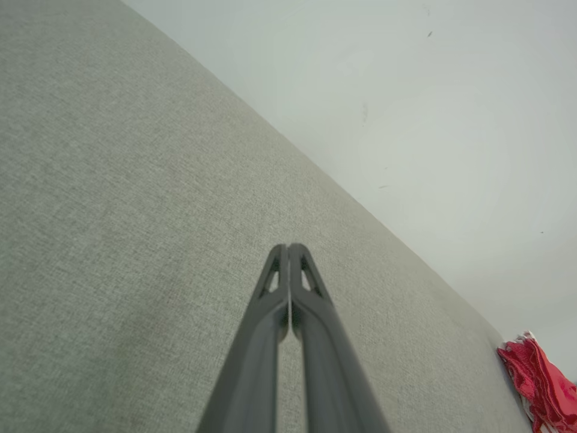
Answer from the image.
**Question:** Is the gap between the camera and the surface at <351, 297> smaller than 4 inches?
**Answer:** no

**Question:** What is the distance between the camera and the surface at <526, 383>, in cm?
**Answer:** approximately 42.8 centimeters

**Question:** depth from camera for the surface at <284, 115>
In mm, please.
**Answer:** approximately 594 millimeters

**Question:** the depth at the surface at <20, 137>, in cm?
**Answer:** approximately 14.4 centimeters

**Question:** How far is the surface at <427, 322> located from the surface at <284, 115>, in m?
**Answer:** approximately 0.446 meters

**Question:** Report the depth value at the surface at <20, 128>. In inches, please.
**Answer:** approximately 5.8 inches

